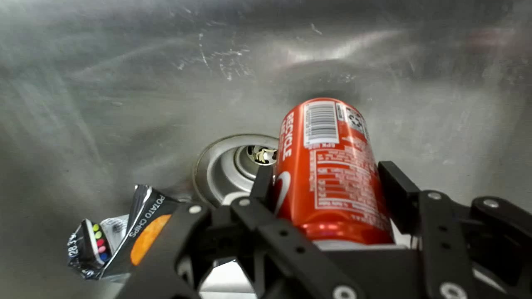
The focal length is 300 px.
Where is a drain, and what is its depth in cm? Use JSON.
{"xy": [231, 159], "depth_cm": 30.2}
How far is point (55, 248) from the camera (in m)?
0.263
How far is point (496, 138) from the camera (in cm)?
19.7
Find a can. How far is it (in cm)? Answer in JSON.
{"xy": [327, 197], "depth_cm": 12.4}
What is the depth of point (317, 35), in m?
0.189
